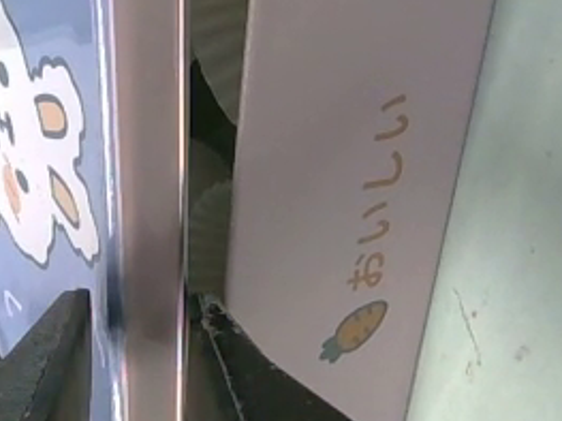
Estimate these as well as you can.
Prompt: Depth of the spot at pixel (394, 95) from the viewer?
Response: 0.150 metres

Prompt: Estimate depth: the spot at pixel (306, 165).
Response: 0.146 metres

Prompt: How far from the spot at pixel (394, 95) is the spot at pixel (82, 253)?
Response: 0.065 metres

Prompt: Judge whether the spot at pixel (82, 253) lies more than 0.3 metres away from the camera. Return a boolean.
Response: False

Prompt: Could you estimate how far the spot at pixel (330, 182) is from the camera?
Response: 0.151 metres

Prompt: How far back from the lens is the spot at pixel (366, 238)?
Response: 0.164 metres

Prompt: how far is it the spot at pixel (306, 165) to the spot at pixel (513, 56)
Response: 0.042 metres

Prompt: Tell me the distance from the viewpoint to the spot at pixel (387, 340).
Response: 0.182 metres

